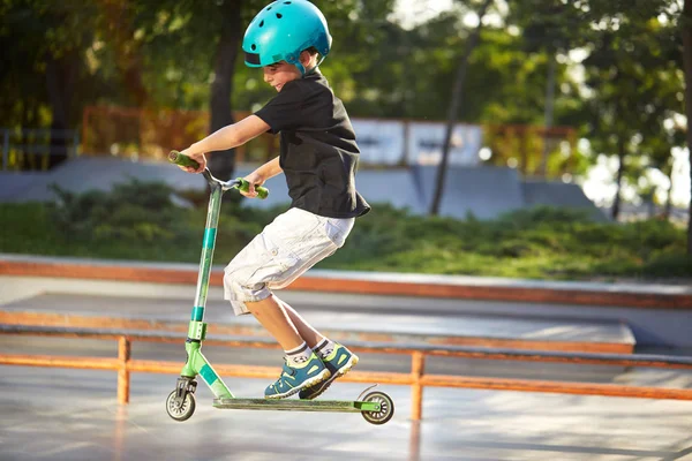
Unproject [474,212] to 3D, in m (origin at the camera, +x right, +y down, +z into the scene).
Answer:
(2.95, -0.41, 24.38)

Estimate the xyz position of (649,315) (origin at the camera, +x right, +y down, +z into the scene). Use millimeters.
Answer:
(3066, 855, 10703)

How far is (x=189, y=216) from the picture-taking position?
16.3m

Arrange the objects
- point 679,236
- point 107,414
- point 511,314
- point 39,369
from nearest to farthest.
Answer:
point 107,414
point 39,369
point 511,314
point 679,236

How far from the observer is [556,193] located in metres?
26.4

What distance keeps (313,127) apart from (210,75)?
569 inches

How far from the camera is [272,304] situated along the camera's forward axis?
4.91 m

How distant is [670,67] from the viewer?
16.9 metres

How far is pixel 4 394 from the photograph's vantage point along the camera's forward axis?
23.3ft

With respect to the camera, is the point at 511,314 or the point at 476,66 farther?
the point at 476,66

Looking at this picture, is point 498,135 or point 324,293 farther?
point 498,135

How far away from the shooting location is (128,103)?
102 ft

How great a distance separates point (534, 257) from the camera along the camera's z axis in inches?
635

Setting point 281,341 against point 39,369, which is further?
point 39,369

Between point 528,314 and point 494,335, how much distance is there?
1998 millimetres

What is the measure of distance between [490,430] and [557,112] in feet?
137

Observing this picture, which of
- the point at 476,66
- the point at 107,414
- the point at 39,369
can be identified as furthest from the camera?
the point at 476,66

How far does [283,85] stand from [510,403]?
12.2 feet

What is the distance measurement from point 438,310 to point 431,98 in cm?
3348

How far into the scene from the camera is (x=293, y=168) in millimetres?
4816

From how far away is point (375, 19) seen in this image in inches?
757

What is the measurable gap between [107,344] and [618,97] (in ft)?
52.1

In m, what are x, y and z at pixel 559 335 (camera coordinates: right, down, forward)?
(1.87, 0.92, 9.28)
